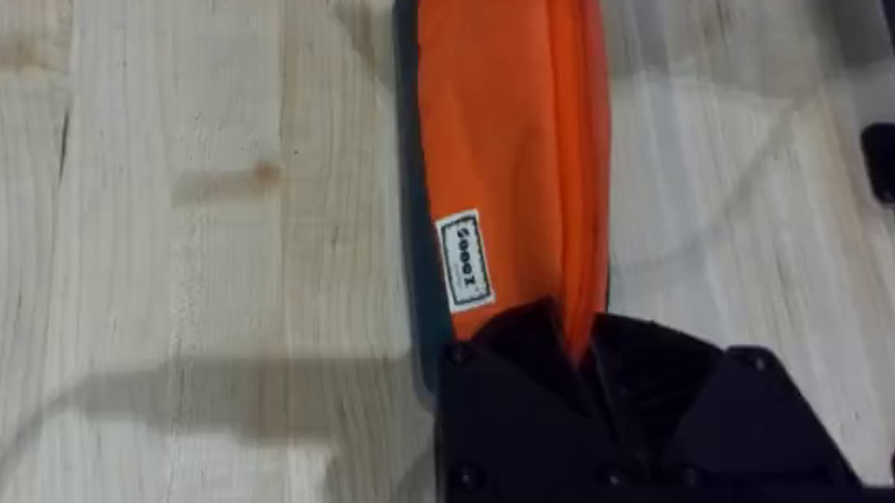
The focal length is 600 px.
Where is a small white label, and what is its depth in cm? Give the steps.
Pixel: (466, 266)
Opposite edges: (454, 215), (473, 306)
Size in pixels = sqrt((473 - 454)^2 + (306 - 215)^2) = 93 px
True size: about 3.4 cm
Depth = focal length * true size / size in pixels = 600 * 3.4 / 93 = 21.9 cm
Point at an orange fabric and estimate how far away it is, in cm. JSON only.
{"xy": [513, 51], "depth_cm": 19.7}
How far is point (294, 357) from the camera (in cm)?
25.2
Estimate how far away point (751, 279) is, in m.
0.302
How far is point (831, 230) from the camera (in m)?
0.318
